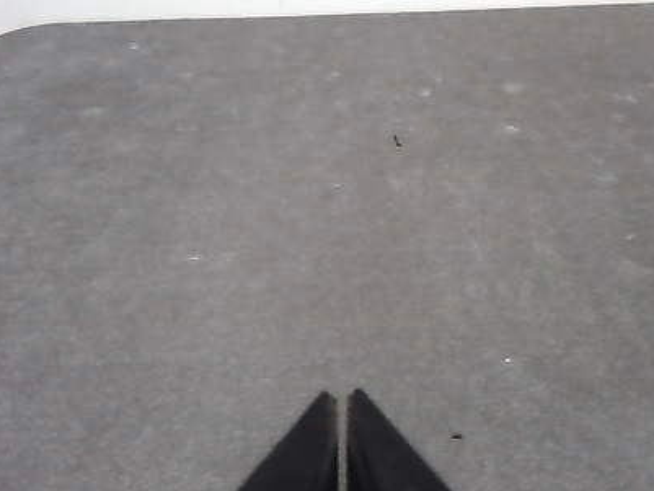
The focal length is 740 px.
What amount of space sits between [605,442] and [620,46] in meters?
0.430

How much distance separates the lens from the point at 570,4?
0.686 m

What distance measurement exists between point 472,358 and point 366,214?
0.120 metres

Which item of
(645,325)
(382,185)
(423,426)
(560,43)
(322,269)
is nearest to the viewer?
(423,426)

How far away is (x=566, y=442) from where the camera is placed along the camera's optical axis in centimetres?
26.4

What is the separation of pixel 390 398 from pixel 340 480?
44 millimetres

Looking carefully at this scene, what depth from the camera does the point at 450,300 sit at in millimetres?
333

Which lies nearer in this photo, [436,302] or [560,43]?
[436,302]

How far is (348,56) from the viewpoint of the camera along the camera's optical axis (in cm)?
59.9

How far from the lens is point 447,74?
0.562m

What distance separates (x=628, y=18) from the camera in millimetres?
652

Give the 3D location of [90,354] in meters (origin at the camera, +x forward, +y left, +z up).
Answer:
(0.312, 0.098, -0.045)

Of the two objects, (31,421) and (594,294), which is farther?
(594,294)

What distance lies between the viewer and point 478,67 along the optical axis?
1.868 feet

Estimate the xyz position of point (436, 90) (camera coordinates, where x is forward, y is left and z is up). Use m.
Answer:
(0.535, -0.079, 0.113)

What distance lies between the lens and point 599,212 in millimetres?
391

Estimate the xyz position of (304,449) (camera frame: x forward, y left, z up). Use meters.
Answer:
(0.100, 0.003, -0.027)

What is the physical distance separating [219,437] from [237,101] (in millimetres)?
310

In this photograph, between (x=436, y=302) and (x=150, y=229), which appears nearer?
(x=436, y=302)

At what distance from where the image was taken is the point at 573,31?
632 mm

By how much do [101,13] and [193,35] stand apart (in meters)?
0.094

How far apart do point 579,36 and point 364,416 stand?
584mm

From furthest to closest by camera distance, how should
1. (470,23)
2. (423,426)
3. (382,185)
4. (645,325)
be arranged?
(470,23)
(382,185)
(645,325)
(423,426)
